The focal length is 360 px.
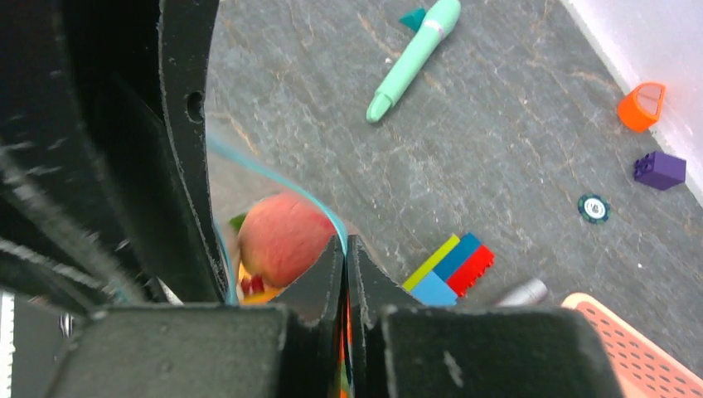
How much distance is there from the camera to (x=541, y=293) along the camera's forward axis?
0.388 m

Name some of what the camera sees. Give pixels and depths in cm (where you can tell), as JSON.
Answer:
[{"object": "striped block", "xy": [452, 270], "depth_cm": 38.6}, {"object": "peach", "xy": [281, 240]}]

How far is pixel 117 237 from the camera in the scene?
0.313 feet

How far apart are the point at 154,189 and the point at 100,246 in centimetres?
3.1

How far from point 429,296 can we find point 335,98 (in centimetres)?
29.0

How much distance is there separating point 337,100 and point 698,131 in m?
0.479

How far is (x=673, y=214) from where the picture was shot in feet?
1.490

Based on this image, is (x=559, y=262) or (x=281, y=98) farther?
(x=281, y=98)

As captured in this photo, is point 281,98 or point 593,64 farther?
point 593,64

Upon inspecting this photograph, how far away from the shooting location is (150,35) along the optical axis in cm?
9.2

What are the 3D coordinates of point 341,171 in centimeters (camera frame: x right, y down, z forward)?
(-1.0, -3.7, 45.7)

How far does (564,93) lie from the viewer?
1.693 ft

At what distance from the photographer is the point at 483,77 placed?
0.521 metres

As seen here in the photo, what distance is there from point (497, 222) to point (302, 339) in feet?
1.443

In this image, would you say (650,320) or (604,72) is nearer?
(650,320)

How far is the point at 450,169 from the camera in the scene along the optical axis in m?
0.464

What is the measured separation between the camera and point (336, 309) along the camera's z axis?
0.077 meters

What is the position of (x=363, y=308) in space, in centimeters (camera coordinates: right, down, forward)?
(0.3, 2.3, 7.4)
